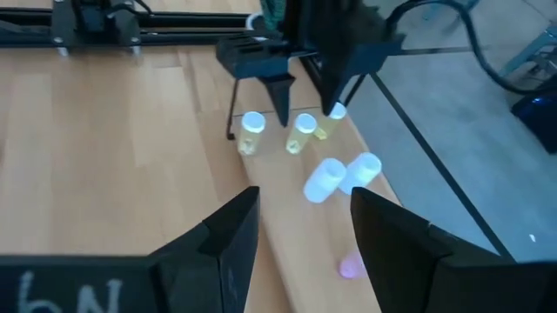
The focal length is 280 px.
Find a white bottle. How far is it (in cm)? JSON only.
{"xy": [364, 168], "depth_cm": 33.8}
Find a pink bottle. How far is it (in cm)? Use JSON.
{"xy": [352, 268], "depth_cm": 30.9}
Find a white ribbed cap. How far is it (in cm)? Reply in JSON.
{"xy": [252, 118], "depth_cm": 33.5}
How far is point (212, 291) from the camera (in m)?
0.057
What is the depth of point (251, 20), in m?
0.507
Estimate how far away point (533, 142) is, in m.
2.123
